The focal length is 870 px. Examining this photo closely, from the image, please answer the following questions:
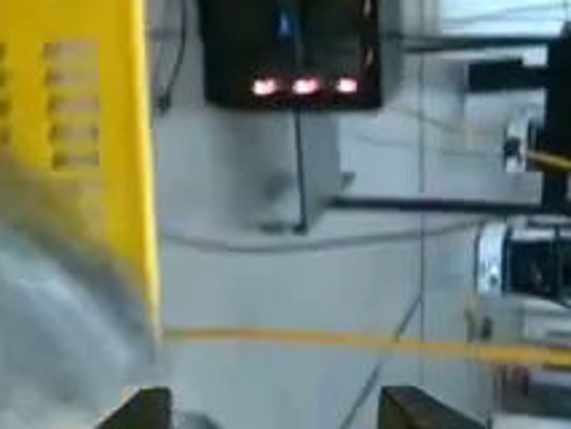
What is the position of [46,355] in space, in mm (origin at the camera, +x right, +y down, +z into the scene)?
(-45, 26, 157)

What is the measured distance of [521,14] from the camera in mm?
3042

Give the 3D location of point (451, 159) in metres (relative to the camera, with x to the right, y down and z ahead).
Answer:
(0.886, -0.289, 4.881)

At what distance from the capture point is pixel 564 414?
5982 mm

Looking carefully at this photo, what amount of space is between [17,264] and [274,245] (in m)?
2.702

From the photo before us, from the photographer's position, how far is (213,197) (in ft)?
7.851

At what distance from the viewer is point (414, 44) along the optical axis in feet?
8.861

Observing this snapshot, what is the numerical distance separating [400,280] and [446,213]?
1.717m

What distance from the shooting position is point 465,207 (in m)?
2.872

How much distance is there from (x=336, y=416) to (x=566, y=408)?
9.773 ft

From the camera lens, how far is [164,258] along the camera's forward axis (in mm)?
2132

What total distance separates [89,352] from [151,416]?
7.5 cm

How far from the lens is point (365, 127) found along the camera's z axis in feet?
11.129

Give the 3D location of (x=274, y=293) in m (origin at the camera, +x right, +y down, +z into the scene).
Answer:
(-0.043, 0.264, 2.872)

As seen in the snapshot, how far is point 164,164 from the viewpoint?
2129 millimetres

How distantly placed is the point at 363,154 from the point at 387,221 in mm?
762

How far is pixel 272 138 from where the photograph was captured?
9.189ft

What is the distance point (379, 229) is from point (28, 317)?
3913 millimetres
